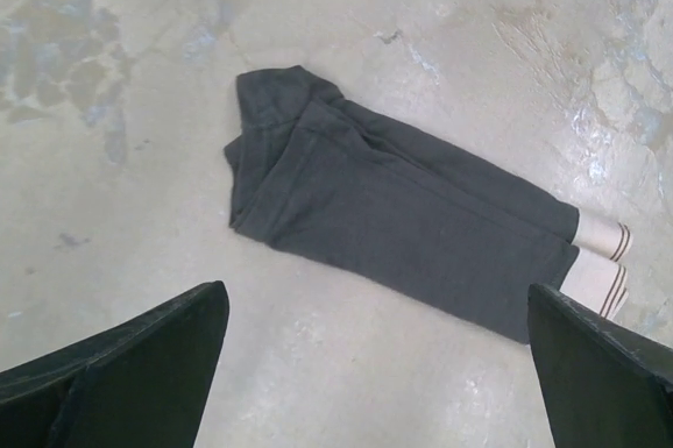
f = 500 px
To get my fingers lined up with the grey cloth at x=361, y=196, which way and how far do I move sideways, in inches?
left by 0.6 inches

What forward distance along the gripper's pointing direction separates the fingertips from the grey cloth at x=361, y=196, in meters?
0.124 meters

